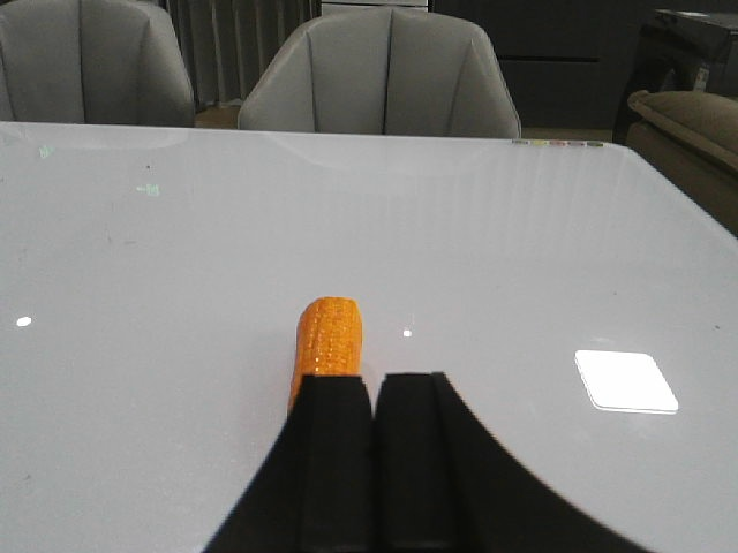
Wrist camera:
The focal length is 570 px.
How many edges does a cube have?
Twelve edges.
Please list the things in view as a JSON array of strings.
["pale tabletop", "orange corn-like object", "black gripper fingers", "grey upholstered chairs", "white four-sided patch on the table", "brown cushioned item", "dark furniture in the background"]
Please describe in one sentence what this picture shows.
A dark two-fingered gripper reaches over a pale tabletop toward an orange, bumpy, elongated object resembling an ear of corn, with grey upholstered chairs on the far side of the table.
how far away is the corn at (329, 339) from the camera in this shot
34.7 centimetres
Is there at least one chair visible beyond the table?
Yes, there is.
